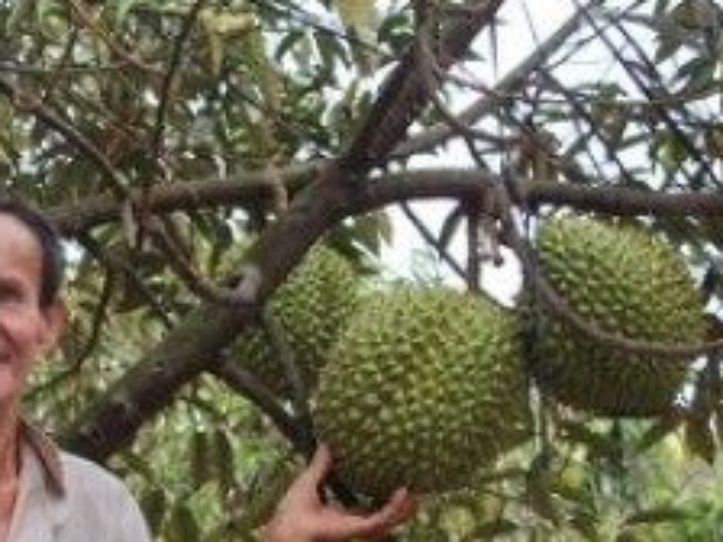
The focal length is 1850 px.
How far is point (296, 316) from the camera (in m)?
1.705
